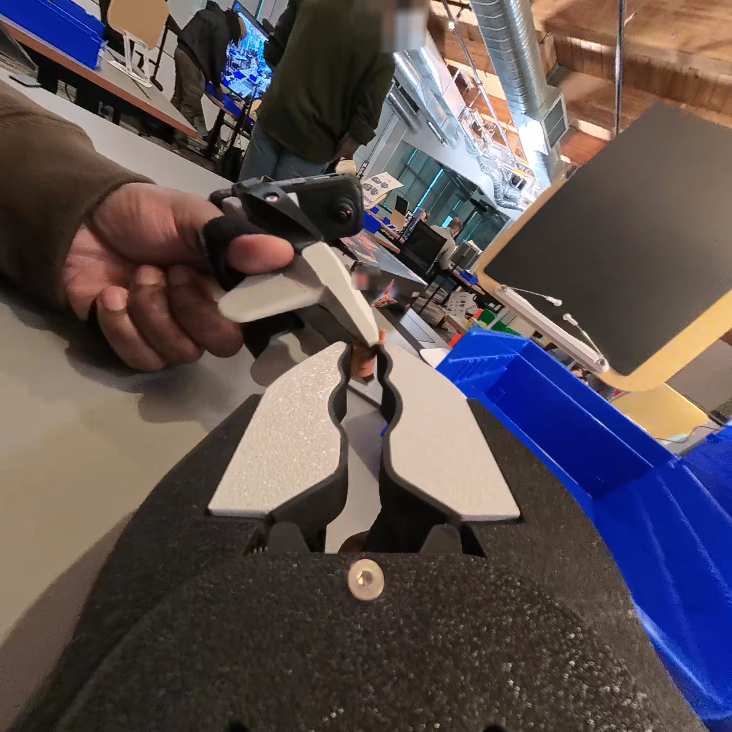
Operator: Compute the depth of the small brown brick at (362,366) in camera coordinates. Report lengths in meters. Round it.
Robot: Estimated at 0.15 meters.
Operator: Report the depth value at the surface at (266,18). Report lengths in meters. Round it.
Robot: 4.91 meters.
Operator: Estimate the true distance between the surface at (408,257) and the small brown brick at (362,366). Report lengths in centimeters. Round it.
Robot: They're about 398 centimeters apart.
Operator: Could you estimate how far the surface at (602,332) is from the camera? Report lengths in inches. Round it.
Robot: The surface at (602,332) sits about 19 inches away.
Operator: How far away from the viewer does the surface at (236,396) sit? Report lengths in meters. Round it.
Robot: Close to 0.22 meters.
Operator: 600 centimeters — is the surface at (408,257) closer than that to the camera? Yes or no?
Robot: Yes.
